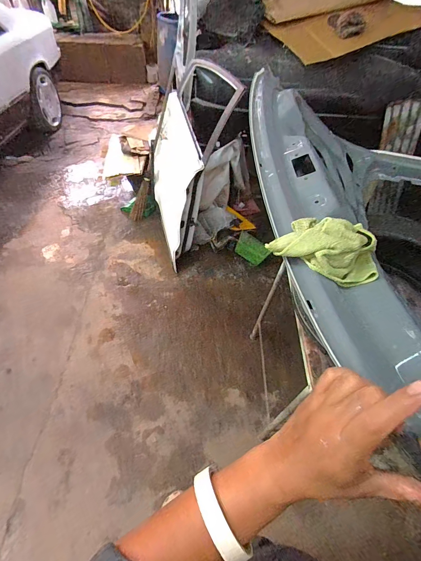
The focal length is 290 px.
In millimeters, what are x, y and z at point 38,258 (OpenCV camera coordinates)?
(-1254, -162, 2090)

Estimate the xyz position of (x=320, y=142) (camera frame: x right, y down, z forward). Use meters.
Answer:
(0.381, -0.477, 0.990)

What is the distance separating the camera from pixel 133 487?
1.272 m

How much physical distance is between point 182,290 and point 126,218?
38.33 inches

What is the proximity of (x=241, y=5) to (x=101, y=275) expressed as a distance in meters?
2.263

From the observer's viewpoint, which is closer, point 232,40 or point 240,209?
point 232,40

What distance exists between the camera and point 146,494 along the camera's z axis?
126.8cm

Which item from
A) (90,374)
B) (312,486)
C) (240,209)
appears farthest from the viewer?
(240,209)

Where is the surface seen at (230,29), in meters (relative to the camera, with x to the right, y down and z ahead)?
(0.143, -1.754, 2.007)

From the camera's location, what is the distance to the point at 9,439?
52.56 inches

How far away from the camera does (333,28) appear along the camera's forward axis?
2066mm

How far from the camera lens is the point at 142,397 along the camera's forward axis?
4.970 feet

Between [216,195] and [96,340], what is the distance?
1440 mm

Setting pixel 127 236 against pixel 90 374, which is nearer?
pixel 90 374

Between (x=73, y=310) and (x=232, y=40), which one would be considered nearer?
(x=73, y=310)

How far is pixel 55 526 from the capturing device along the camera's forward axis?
1151 mm

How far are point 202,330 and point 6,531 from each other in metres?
1.228

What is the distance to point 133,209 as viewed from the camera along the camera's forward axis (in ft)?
8.184

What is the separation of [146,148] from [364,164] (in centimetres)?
188.4

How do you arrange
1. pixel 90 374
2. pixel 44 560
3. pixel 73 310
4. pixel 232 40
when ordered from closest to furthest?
pixel 44 560
pixel 90 374
pixel 73 310
pixel 232 40

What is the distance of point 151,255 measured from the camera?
224.9 cm

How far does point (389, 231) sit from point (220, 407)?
115.4 centimetres

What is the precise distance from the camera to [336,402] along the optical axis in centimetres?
25.0
